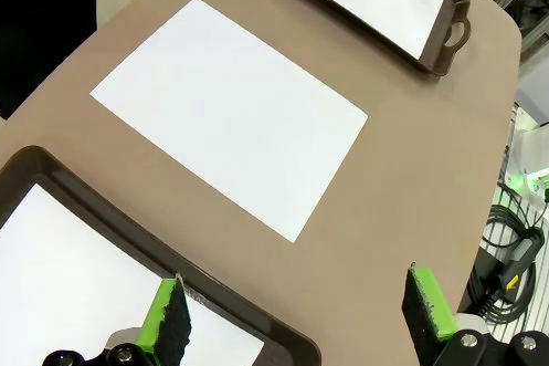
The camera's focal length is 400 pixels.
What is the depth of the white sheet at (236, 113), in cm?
51.0
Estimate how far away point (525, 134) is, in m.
0.79
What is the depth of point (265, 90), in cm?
50.8
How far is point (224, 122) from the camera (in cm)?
47.5
